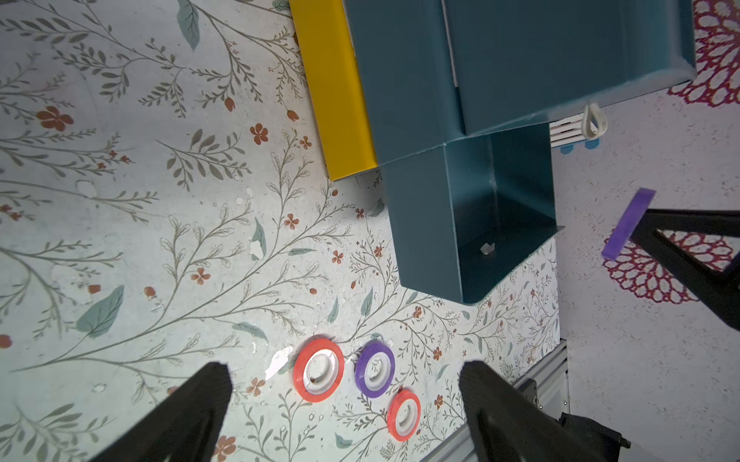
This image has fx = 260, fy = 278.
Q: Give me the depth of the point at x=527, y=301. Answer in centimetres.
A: The camera is separated from the point at x=527, y=301 by 53.4 cm.
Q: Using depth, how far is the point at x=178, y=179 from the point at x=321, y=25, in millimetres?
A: Between the point at x=178, y=179 and the point at x=321, y=25, the distance is 161 mm.
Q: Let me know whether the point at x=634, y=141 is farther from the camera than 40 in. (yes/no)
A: No.
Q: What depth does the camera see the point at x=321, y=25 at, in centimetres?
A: The point at x=321, y=25 has a depth from the camera of 20.9 cm.
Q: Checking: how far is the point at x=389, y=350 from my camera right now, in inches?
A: The camera sees the point at x=389, y=350 at a depth of 11.9 in.
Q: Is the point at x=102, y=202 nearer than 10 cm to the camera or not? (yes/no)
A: No.
